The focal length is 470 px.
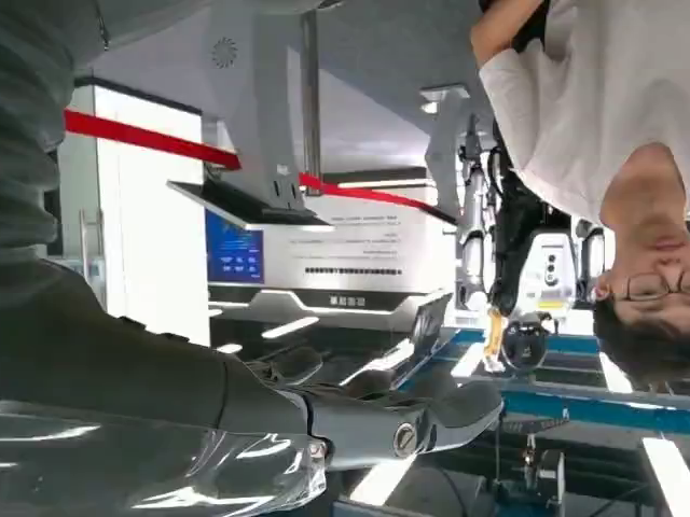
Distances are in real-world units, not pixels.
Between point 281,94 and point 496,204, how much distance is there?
1031 millimetres

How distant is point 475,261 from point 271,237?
6.810 m

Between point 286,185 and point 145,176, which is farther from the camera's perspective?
point 145,176

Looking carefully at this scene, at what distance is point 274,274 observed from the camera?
27.873 feet

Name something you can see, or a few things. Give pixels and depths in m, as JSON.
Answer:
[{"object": "seated person", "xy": [659, 97], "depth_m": 0.741}]

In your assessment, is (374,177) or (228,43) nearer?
(228,43)

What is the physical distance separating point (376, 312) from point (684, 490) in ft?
17.482

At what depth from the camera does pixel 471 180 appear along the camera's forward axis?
1896mm

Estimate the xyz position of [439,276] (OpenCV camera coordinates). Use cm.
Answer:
(146.8, 27.6, 719.2)

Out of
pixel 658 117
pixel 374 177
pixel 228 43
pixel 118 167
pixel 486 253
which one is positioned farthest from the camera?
pixel 374 177

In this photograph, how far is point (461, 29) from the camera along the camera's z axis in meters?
2.359

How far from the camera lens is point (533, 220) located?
191.2 centimetres

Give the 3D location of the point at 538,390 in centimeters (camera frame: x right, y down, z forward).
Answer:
(179.8, 122.8, 421.8)

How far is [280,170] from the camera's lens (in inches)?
57.17

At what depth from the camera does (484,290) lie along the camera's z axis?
1919 millimetres

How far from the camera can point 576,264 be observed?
1.916m

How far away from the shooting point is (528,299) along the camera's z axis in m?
1.876

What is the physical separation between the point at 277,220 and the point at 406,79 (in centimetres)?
219.4
